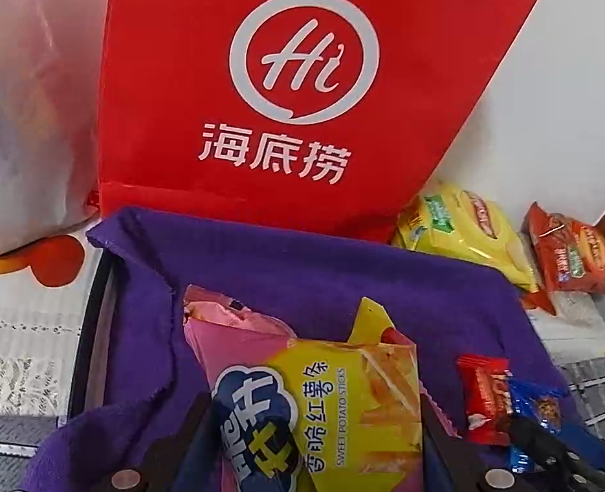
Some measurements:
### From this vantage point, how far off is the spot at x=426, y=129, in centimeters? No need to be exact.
About 25 cm from the camera.

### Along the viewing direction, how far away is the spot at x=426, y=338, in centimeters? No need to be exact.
Somewhere near 29 cm.

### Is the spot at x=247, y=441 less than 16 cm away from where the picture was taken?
yes

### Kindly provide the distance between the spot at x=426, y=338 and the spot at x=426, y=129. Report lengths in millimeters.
Roughly 154 mm.

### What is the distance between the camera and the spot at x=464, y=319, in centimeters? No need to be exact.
32 cm from the camera.

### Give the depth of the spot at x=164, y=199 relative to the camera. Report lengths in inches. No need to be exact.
Close to 10 in.

